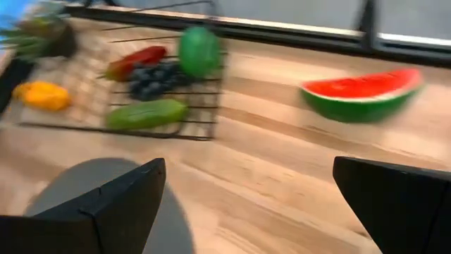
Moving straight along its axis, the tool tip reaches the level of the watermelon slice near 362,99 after 173 mm.
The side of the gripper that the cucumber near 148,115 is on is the left.
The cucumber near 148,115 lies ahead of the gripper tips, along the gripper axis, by 260 mm.
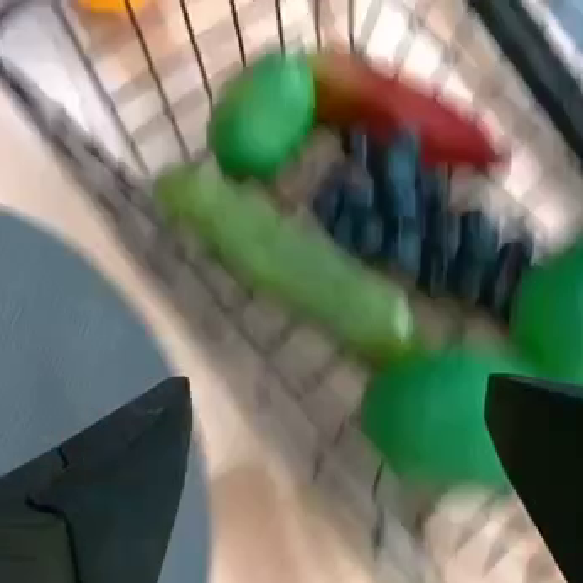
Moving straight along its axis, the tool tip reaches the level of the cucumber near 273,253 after 163 mm.
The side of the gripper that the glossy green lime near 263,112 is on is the left.
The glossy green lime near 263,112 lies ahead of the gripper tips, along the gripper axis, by 195 mm.
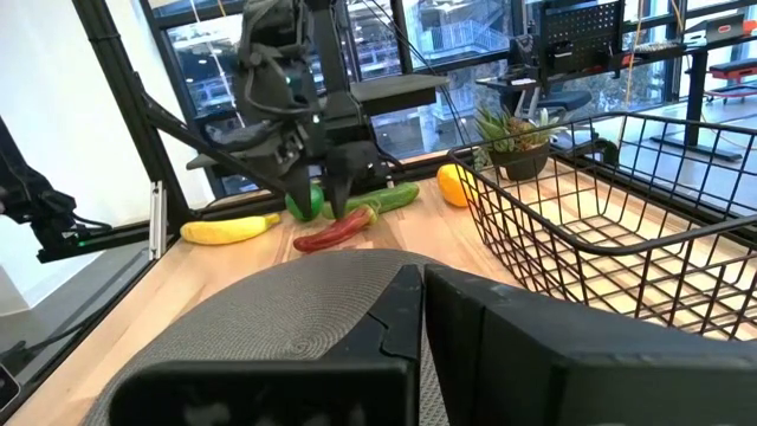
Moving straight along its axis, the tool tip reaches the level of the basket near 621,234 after 307 mm.
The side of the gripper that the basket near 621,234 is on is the right.
